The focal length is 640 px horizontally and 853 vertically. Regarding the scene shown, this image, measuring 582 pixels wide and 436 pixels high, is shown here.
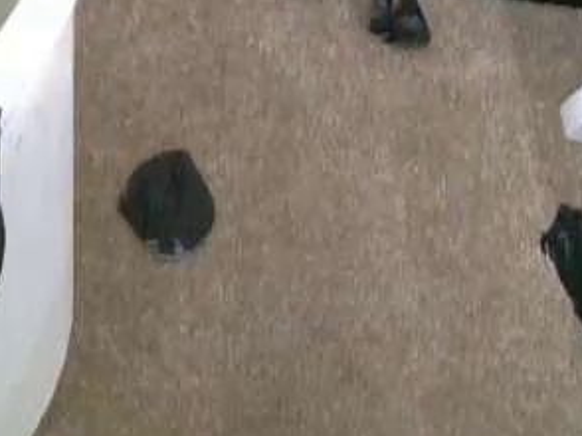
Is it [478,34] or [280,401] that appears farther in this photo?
[478,34]

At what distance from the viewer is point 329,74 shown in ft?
1.698

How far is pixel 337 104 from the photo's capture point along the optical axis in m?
0.508

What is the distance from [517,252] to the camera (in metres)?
0.492

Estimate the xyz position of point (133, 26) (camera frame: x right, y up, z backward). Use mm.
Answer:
(-125, 113, -496)

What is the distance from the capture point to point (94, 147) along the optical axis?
0.446 meters

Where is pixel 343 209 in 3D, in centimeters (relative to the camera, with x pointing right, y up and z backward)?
(3.5, 0.5, -47.3)

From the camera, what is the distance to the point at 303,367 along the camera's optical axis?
16.60 inches

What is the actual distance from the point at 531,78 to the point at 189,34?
281 millimetres

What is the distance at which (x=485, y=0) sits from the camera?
0.577 m

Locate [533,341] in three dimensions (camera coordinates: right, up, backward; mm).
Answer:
(163, -64, -468)

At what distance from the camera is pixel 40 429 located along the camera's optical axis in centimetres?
36.9

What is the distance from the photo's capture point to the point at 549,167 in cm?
52.7

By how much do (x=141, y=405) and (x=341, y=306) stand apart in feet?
0.469

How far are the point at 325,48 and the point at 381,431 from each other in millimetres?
231

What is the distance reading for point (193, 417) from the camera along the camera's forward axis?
1.289 ft

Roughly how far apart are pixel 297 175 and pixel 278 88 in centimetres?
6.0

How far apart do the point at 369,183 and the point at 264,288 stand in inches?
4.14

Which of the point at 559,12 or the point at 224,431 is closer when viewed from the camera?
the point at 224,431

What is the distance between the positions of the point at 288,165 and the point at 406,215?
0.090m
